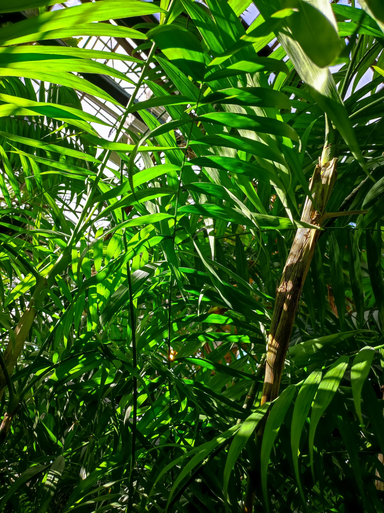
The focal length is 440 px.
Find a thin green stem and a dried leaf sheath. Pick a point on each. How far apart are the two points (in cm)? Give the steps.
Thin green stem: pixel (174, 235), depth ≈ 80.8 cm
Dried leaf sheath: pixel (296, 277), depth ≈ 81.5 cm
Gap across the image ≈ 23.8 cm
Depth gap = 81.5 - 80.8 = 0.7 cm
Total distance = sqrt(gap across the image^2 + depth gap^2) = sqrt(23.8^2 + 0.7^2) = 23.8 cm
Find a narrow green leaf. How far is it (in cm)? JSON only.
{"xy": [301, 420], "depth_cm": 69.6}
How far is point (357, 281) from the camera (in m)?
0.985
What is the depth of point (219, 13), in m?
0.616
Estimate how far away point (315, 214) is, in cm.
81.2
